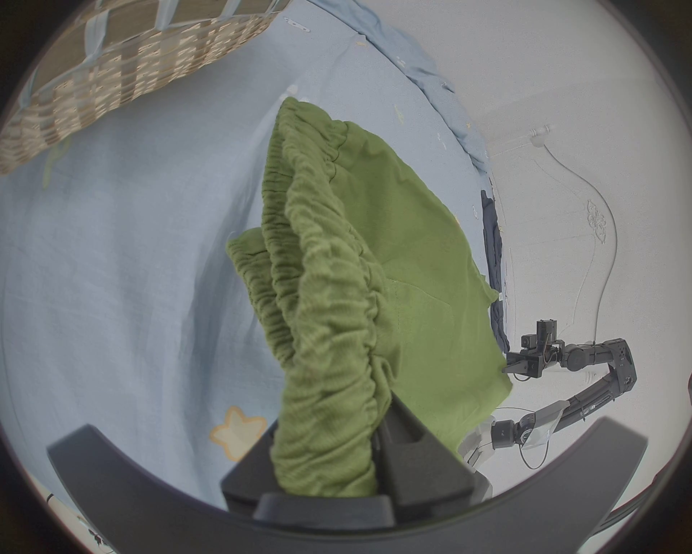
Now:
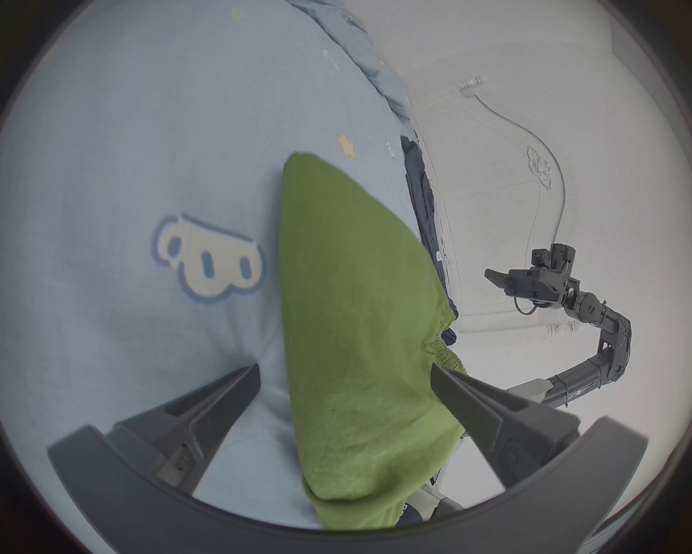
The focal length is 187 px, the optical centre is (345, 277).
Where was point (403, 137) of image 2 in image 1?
[482, 192]
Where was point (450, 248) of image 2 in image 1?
[511, 290]
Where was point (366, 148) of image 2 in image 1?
[463, 219]
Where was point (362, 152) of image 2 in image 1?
[462, 224]
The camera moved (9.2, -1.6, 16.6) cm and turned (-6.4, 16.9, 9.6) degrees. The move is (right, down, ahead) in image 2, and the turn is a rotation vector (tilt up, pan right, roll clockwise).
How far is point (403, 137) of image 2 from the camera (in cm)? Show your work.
In image 1: (482, 192)
Lens distortion: too large to triangulate
Depth ≈ 46.8 cm
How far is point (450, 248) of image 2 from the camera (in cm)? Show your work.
In image 1: (511, 290)
Lens distortion: too large to triangulate
Depth ≈ 78.2 cm
